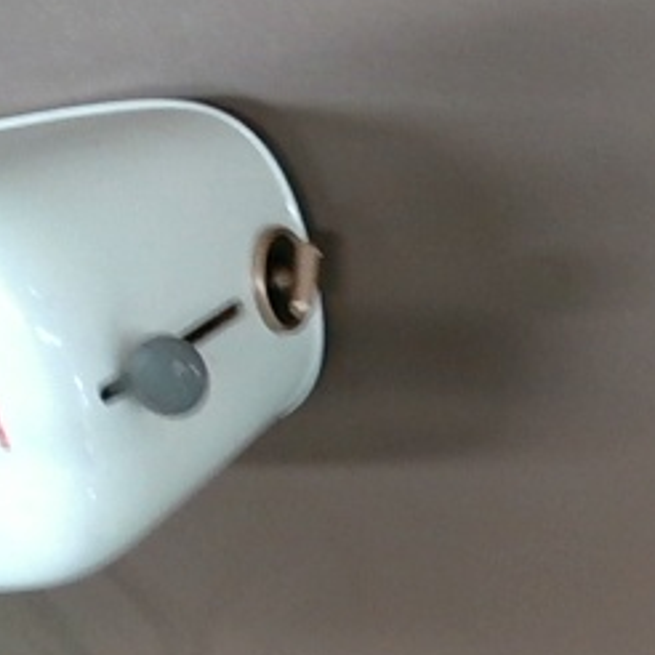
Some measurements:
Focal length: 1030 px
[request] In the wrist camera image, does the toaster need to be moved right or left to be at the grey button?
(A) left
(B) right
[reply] (B)
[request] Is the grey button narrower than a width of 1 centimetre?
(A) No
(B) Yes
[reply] (A)
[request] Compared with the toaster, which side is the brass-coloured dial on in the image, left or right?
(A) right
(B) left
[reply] (A)
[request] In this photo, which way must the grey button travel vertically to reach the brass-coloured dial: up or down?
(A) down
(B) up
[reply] (B)
